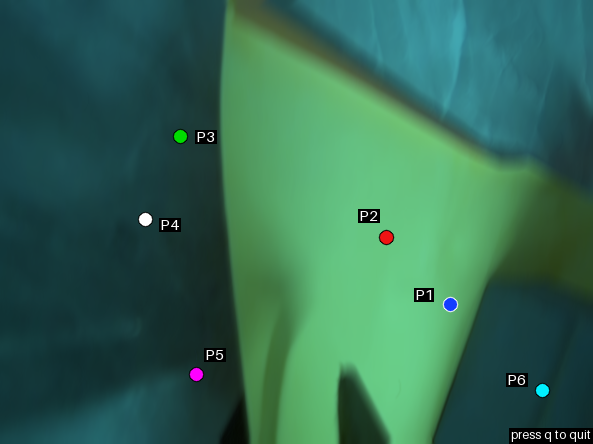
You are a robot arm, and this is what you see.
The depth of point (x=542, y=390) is 19 cm.
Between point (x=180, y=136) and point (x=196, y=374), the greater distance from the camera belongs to point (x=196, y=374).
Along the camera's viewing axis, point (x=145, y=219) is 9 cm out.
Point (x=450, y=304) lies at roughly 18 cm from the camera.
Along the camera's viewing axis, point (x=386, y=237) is 13 cm out.
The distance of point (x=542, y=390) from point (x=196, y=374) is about 19 cm.
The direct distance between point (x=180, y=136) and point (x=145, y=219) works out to 2 cm.
